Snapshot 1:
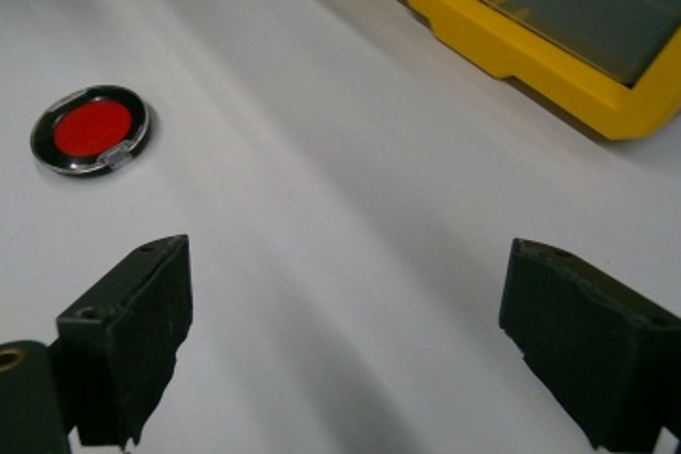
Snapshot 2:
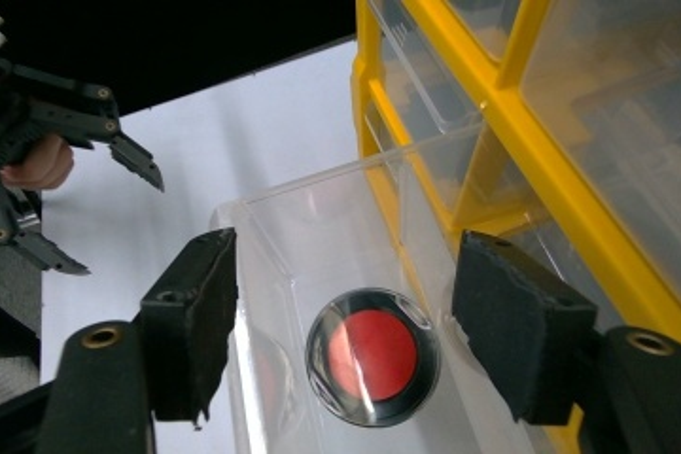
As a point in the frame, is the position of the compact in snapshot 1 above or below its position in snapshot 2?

above

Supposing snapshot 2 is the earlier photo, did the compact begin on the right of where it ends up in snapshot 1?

yes

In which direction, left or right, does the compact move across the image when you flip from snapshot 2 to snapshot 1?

left

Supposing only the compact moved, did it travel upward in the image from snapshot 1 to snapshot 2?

no

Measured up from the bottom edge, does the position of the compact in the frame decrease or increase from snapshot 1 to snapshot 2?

decrease

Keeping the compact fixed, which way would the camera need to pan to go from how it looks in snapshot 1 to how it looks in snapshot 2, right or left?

left

